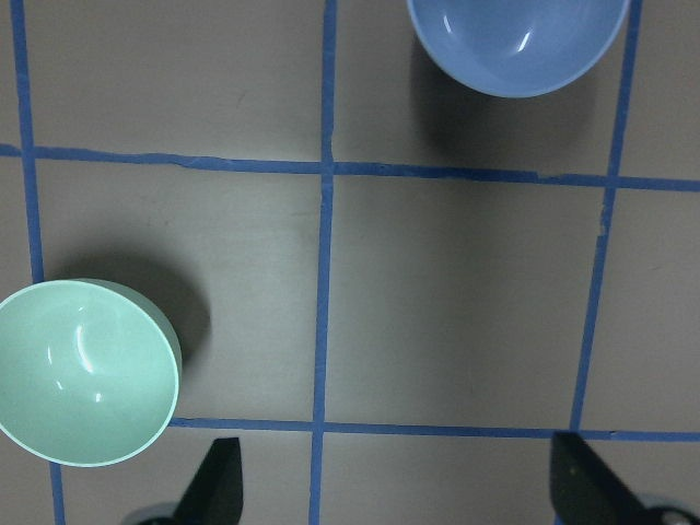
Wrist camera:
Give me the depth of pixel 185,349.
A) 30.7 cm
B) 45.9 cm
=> B
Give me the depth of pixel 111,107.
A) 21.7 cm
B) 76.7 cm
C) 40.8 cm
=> C
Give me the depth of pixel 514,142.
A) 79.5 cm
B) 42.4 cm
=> B
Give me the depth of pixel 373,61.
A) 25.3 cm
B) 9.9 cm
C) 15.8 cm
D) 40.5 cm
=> D
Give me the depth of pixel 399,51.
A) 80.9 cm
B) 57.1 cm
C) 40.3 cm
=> C
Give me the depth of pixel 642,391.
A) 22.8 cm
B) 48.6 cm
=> B
